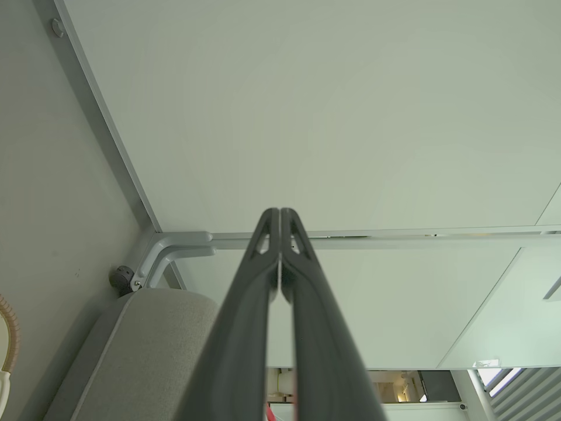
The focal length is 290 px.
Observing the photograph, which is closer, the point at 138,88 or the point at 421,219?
the point at 138,88

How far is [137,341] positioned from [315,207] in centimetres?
51.6

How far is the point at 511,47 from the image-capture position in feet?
1.653

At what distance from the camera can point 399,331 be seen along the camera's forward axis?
1.168m

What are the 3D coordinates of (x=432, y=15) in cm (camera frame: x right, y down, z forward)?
(26.3, -33.6, 48.0)

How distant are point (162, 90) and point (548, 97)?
786 mm

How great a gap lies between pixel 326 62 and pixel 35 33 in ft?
1.819

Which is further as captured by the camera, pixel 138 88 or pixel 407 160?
pixel 407 160

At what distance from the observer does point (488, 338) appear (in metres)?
1.187

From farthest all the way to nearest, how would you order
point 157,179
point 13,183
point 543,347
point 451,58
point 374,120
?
point 543,347 > point 157,179 > point 374,120 > point 451,58 > point 13,183

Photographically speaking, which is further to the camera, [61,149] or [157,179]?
[157,179]

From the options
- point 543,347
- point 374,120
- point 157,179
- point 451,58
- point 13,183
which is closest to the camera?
point 13,183

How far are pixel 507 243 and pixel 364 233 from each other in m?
0.406

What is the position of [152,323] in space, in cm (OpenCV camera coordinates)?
(-26.2, 23.2, 58.4)

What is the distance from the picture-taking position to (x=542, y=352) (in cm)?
127.0

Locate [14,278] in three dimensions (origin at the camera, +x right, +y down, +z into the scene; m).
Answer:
(-0.453, 0.116, 0.460)

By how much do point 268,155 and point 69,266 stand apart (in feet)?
1.624

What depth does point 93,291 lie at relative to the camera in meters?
0.657

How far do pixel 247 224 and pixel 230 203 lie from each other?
0.299 feet

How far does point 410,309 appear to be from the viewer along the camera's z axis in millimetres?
1058

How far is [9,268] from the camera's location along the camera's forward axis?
1.476ft

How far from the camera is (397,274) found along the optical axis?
3.073 ft

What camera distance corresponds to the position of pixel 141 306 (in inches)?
24.35
